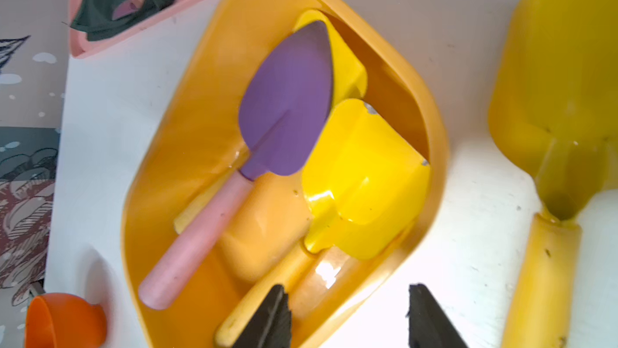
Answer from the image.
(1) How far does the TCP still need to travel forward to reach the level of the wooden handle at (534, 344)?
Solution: 0.3 inches
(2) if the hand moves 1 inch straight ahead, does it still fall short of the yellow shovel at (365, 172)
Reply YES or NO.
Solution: YES
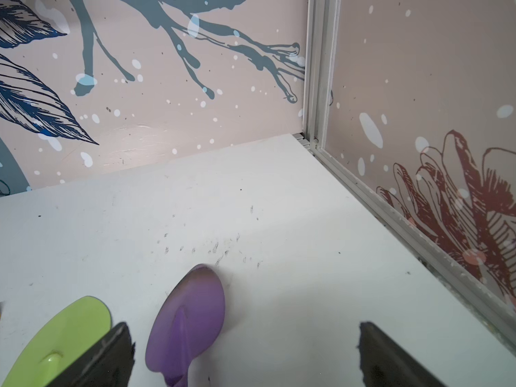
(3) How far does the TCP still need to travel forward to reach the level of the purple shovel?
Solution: 2.2 inches
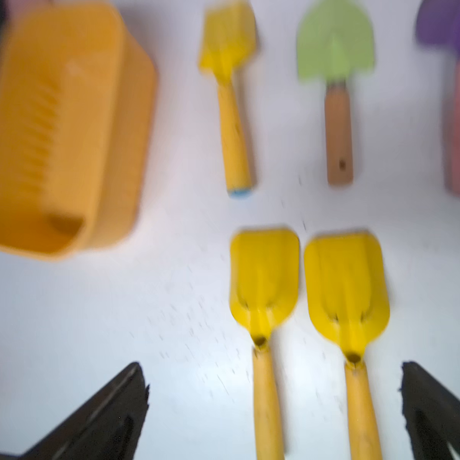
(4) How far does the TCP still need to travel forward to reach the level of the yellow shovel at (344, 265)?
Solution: 5.0 inches
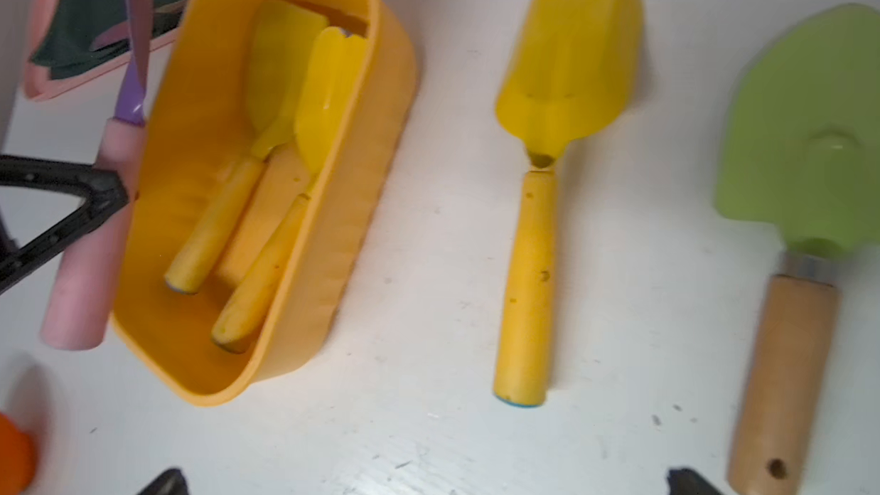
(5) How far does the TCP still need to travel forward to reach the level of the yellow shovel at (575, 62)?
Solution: 6.6 inches
